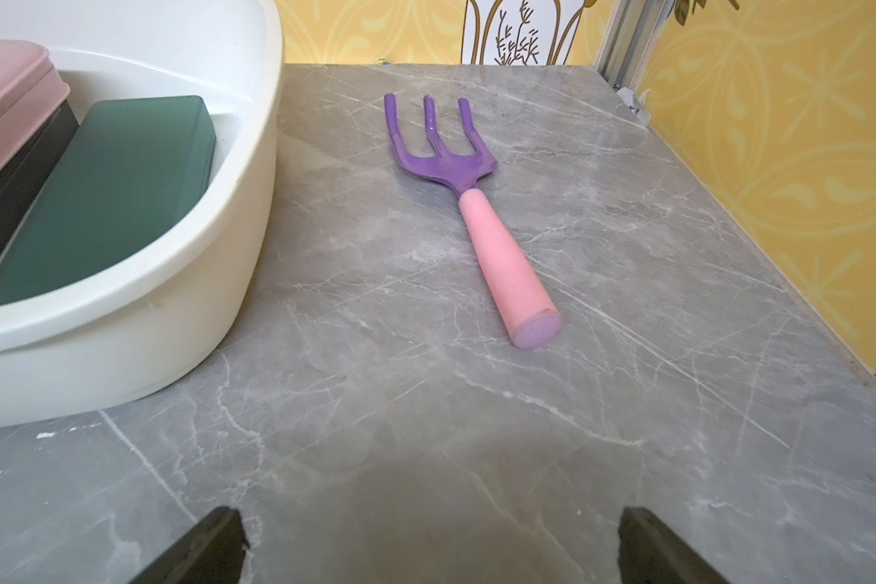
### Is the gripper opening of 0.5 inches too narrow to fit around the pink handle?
Yes.

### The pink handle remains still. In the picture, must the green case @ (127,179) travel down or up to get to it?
Down.

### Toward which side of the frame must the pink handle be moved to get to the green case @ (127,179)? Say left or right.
Left.

